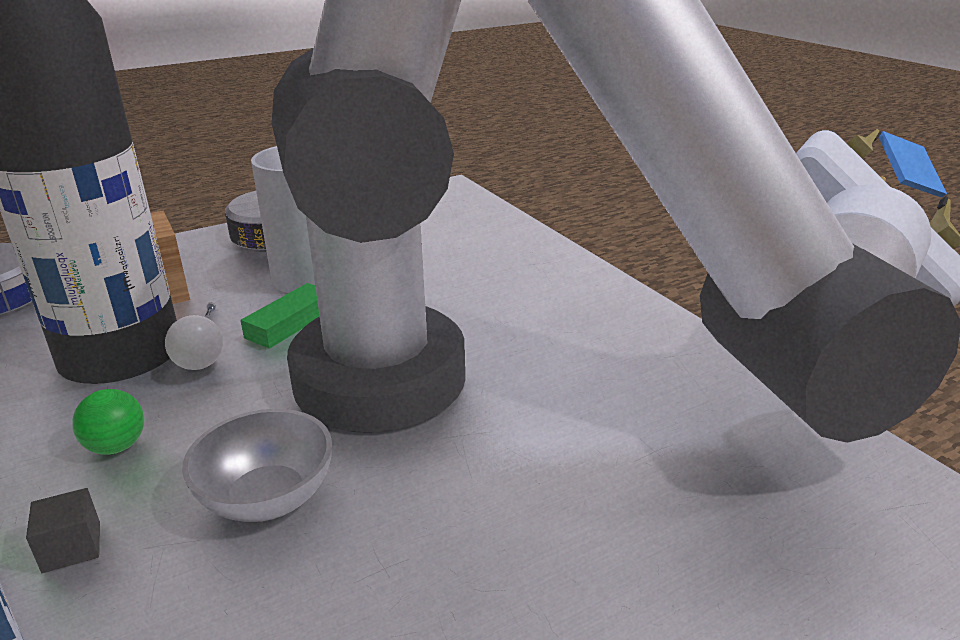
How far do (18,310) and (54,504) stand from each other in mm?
302

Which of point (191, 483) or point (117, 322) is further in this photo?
point (117, 322)

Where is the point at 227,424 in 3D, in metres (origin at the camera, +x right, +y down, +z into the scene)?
(-0.148, 0.061, 0.448)

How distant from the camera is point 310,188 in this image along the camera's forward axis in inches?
15.88

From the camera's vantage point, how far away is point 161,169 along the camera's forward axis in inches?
116.77

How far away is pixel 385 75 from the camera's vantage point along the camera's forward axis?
15.44 inches

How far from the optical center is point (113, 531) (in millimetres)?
416

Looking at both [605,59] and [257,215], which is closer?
[605,59]

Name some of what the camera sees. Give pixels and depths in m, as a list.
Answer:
- block (63, 530): 0.384 m
- ball (194, 342): 0.529 m

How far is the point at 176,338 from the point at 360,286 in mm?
159

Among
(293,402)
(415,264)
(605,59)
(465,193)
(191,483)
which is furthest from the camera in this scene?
(465,193)

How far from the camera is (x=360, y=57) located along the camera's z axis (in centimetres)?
39.6

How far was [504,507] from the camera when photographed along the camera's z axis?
42.8 centimetres

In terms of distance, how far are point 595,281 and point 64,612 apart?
455mm

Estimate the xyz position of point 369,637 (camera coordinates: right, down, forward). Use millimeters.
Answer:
(-51, 148, 356)

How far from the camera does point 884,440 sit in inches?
18.63

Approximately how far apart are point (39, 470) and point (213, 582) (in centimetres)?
15.7

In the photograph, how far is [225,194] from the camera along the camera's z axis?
272.1cm
